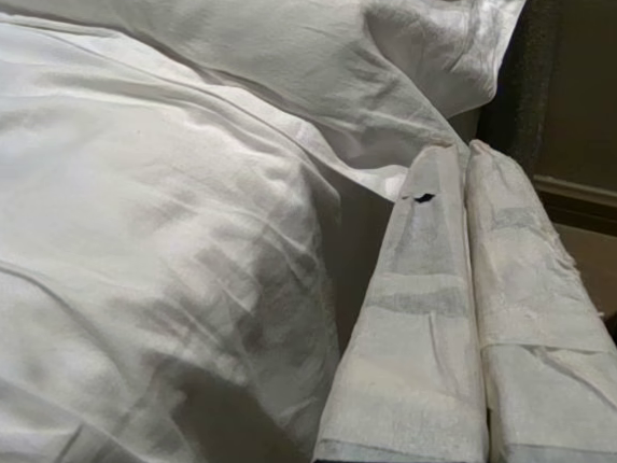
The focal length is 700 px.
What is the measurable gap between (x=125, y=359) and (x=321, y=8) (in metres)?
0.188

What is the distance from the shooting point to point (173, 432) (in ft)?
0.887

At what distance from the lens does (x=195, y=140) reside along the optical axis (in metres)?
0.331

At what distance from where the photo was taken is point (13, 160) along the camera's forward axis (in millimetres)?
319

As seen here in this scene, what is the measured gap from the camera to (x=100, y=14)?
0.375 metres

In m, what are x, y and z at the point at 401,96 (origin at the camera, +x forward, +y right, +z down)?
(0.359, 0.049, -0.070)

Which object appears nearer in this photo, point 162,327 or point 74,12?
point 162,327

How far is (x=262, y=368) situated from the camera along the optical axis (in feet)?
1.054

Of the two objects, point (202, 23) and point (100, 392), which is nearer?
point (100, 392)

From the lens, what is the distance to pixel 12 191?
1.003 feet

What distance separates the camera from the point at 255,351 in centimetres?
31.6

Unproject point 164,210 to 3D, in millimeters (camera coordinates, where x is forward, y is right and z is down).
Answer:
(305, -59, -9)

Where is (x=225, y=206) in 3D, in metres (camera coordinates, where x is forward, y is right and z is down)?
(0.316, -0.035, -0.012)

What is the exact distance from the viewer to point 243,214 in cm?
31.6

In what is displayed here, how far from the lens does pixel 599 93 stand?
892 mm

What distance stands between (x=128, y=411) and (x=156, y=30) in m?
0.198

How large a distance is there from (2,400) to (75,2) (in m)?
0.223

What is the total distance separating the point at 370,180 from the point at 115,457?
0.180 m

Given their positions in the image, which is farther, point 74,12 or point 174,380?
point 74,12

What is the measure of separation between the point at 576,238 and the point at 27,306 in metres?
0.904

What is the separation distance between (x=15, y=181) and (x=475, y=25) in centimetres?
28.7
